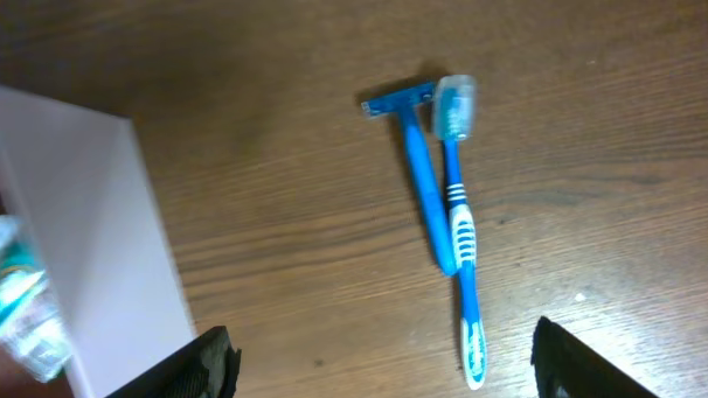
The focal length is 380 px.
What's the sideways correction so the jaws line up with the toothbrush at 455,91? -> right: 4.9 cm
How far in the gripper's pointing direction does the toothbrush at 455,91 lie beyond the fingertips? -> 15.3 cm
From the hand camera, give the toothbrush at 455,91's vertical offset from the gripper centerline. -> up: 4.2 cm
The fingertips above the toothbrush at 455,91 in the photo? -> no
